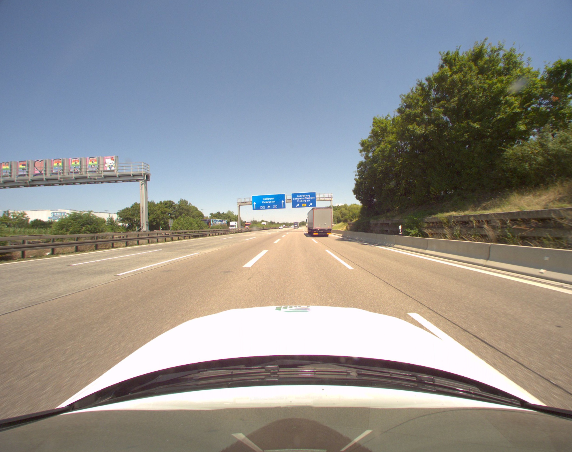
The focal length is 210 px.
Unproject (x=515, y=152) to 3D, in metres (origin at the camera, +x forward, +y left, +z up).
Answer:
(9.02, -9.52, 3.00)

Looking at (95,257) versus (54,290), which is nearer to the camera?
(54,290)

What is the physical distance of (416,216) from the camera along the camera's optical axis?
14.1 m

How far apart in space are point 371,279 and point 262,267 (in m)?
3.92

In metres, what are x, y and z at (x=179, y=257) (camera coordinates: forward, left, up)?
(11.10, 5.73, -1.66)

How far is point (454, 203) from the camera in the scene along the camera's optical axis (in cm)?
1268

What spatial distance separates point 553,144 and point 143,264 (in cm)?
1727

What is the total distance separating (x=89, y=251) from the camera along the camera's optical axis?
14.3 metres

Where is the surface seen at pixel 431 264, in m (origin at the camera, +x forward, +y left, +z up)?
(8.11, -5.36, -1.50)

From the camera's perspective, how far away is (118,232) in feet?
67.5

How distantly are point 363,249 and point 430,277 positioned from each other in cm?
761

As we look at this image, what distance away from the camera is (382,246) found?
590 inches

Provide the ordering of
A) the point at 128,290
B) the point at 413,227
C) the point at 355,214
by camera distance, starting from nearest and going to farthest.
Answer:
the point at 128,290 → the point at 413,227 → the point at 355,214

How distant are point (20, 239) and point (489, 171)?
24.2 meters

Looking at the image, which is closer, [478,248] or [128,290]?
[128,290]

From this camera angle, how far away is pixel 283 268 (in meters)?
7.76

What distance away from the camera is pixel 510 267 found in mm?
6718

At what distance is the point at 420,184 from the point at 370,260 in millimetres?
10830

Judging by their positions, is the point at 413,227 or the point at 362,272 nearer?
the point at 362,272

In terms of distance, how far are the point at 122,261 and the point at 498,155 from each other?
18.7 meters

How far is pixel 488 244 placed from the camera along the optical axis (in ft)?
25.2

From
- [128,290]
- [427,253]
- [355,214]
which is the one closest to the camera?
[128,290]

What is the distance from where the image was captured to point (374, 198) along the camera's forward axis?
2659 centimetres
